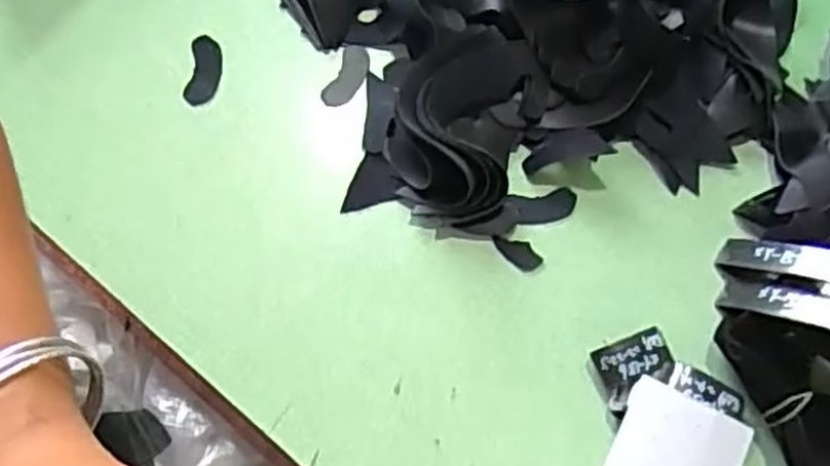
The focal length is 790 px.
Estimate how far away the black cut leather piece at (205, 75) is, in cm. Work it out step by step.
Edge pixels: (209, 35), (197, 107)
Actual span ≈ 7.2 cm
Span in pixels = √((209 − 197)² + (107 − 35)²) = 73 px
Distance from the camera = focal length × actual span / span in pixels = 790 × 7.2 / 73 = 77.9 cm
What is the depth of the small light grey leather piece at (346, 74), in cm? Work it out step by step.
Edge pixels: (363, 47), (332, 107)
Actual span ≈ 6.8 cm
Span in pixels = √((363 − 332)² + (107 − 47)²) = 68 px
Distance from the camera = focal length × actual span / span in pixels = 790 × 6.8 / 68 = 79.0 cm
